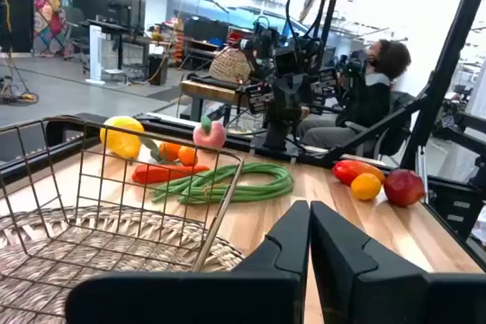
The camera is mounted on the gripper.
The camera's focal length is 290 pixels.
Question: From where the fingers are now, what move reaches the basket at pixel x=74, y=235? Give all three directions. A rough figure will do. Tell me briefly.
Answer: 10 inches left, 5 inches down and 8 inches forward.

